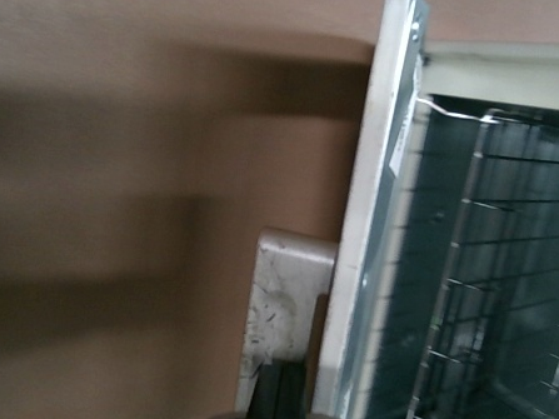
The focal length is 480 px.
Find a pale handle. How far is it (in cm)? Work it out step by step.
Location: (287, 287)
Edges: (246, 319), (310, 330)
Apparent span = √((310 - 246)² + (330 - 319)²) = 65 px
Physical span ≈ 2.1 cm
Distance = focal length × physical span / apparent span = 480 × 2.1 / 65 = 15.5 cm
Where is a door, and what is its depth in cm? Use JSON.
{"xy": [370, 206], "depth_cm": 13.2}
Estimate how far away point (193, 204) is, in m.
0.256
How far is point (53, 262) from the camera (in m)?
0.222
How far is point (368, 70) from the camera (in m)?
0.302
